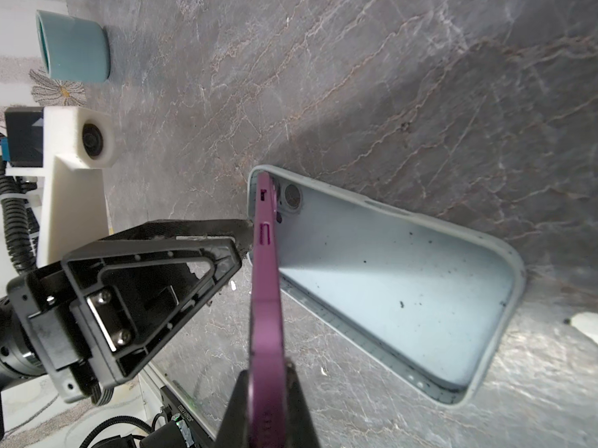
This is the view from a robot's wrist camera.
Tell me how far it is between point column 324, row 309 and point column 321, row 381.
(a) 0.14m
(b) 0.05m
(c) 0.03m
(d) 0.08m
b

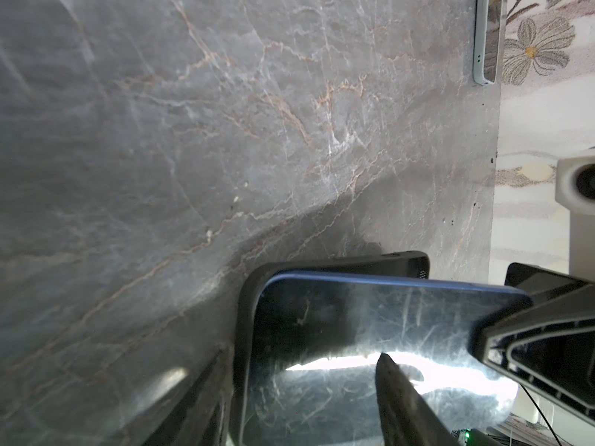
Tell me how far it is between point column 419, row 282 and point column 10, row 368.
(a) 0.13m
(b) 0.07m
a

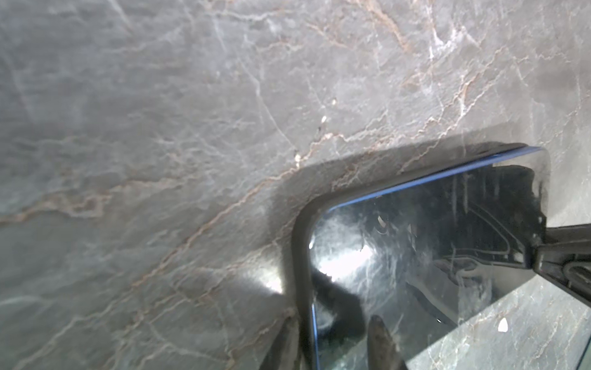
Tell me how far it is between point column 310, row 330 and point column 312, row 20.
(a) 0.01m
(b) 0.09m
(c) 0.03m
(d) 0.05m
b

